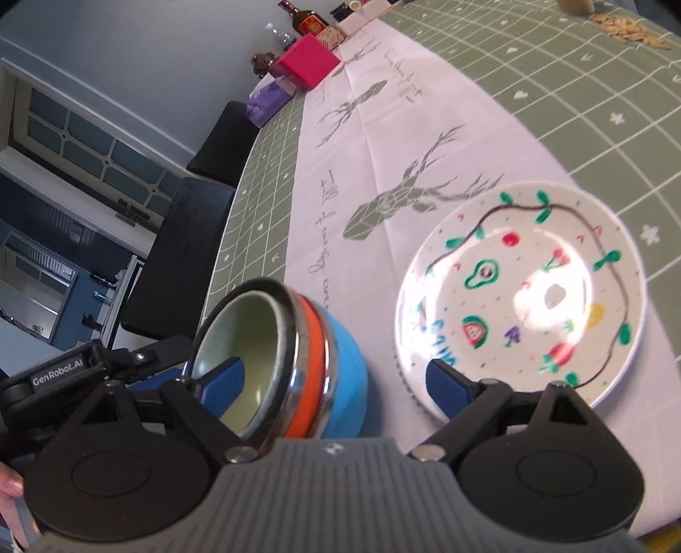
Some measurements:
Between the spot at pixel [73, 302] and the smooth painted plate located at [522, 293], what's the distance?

approx 257.1 cm

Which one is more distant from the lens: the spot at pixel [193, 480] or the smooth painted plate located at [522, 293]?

The smooth painted plate located at [522, 293].

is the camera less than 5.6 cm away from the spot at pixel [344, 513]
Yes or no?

yes

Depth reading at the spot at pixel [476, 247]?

I'd estimate 18.3 cm.

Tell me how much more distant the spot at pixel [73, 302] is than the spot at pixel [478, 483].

The spot at pixel [73, 302] is farther by 169.9 cm.

